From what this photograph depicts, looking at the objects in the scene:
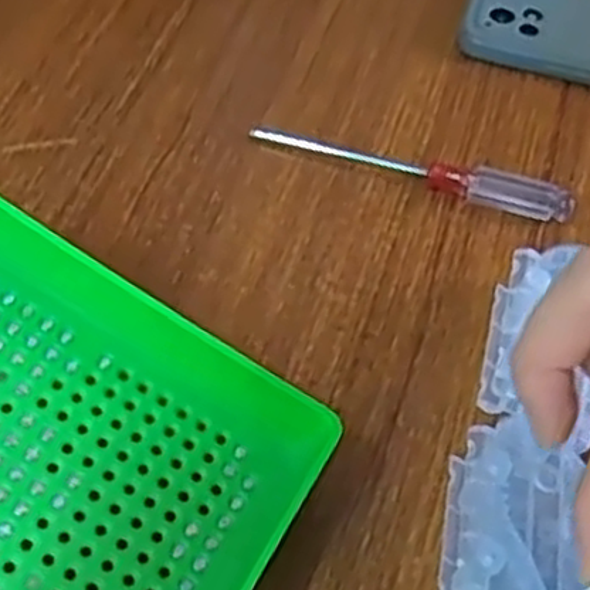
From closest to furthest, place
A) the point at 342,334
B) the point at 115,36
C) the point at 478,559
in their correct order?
the point at 478,559
the point at 342,334
the point at 115,36

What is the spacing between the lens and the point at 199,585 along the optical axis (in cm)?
26.7

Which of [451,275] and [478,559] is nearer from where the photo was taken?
[478,559]

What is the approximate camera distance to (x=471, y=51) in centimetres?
41.9

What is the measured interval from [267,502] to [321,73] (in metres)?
0.21

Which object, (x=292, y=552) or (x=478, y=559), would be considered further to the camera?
(x=292, y=552)

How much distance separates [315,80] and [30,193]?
0.13m

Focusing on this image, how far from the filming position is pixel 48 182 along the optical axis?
0.37 meters

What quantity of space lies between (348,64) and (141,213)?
0.402ft

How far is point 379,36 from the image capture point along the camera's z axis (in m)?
0.43

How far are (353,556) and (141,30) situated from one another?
0.25 m

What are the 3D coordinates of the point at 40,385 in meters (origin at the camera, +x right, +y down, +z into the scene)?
(-0.075, 0.026, 0.281)

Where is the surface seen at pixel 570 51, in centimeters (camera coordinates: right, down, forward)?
(12.1, -10.7, 41.1)

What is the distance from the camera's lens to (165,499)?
0.906 ft

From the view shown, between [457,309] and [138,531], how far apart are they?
13.9 centimetres

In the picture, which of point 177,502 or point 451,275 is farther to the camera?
point 451,275

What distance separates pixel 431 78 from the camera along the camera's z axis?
0.42 m

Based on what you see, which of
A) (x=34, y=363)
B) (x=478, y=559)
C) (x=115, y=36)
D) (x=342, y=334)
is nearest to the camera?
(x=478, y=559)

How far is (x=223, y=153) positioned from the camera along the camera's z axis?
0.38m

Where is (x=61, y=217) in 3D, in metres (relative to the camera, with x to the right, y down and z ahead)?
(-0.088, -0.029, 0.358)

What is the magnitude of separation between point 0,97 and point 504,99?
21.3 cm

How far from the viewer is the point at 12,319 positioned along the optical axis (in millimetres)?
288

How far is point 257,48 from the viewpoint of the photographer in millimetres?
419
